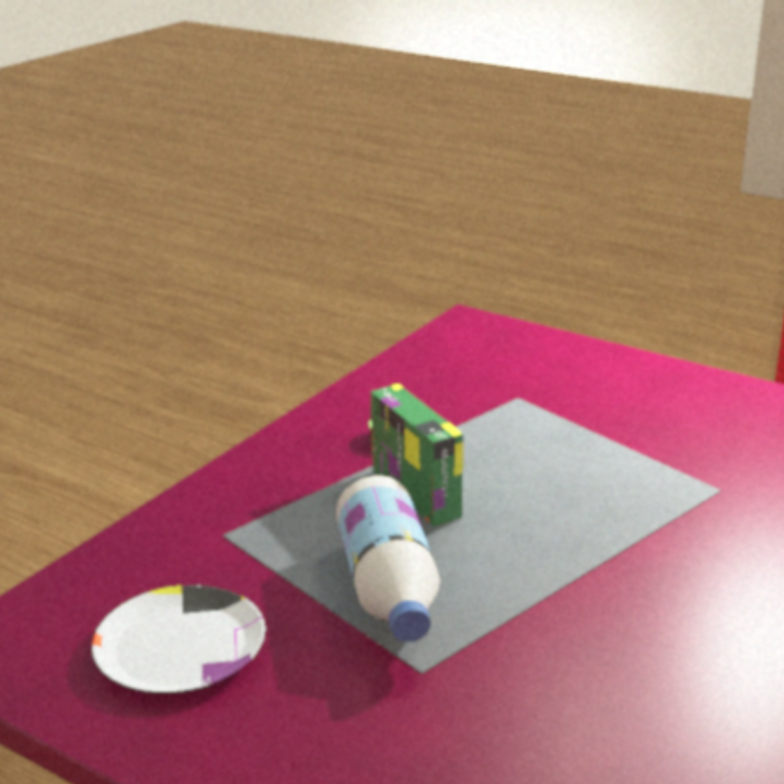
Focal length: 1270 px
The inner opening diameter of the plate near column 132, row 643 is 13 cm.
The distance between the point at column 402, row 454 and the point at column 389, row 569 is 19 cm.
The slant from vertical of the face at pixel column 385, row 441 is 0 degrees.
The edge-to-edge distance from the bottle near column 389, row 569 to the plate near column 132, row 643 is 8 cm.
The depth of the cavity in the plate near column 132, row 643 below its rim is 1 cm.
